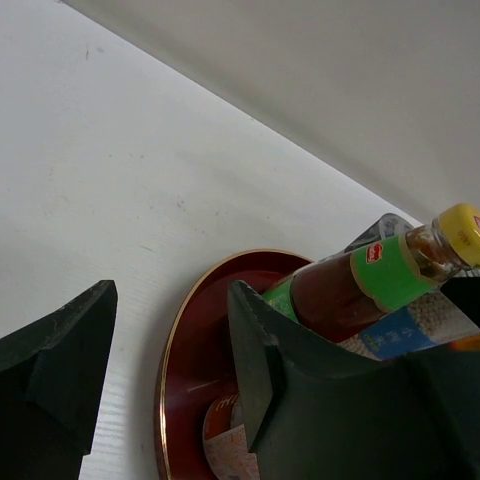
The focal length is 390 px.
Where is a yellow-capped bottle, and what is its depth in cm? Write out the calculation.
Location: (337, 295)
Edges: (370, 244), (401, 306)
Apparent size = √((401 - 370)² + (306 - 244)²) = 69 px
True size ≈ 3.8 cm
Depth = focal length · true size / apparent size = 390 · 3.8 / 69 = 21.5 cm
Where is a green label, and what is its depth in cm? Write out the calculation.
Location: (386, 274)
Edges: (370, 244), (408, 302)
Apparent size = √((408 - 370)² + (302 - 244)²) = 69 px
True size ≈ 3.7 cm
Depth = focal length · true size / apparent size = 390 · 3.7 / 69 = 20.9 cm
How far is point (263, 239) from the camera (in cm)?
41.1
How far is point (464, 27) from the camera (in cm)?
43.6
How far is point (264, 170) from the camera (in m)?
0.477
